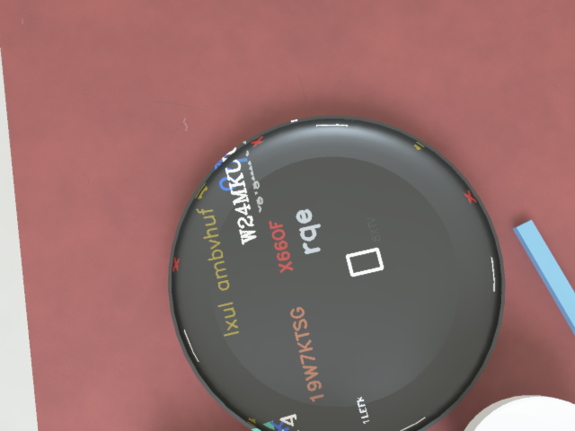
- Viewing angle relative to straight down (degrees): 10
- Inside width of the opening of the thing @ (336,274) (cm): 21
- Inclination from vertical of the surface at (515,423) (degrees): 90
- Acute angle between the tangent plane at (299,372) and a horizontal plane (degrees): 0
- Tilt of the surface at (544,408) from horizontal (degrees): 63
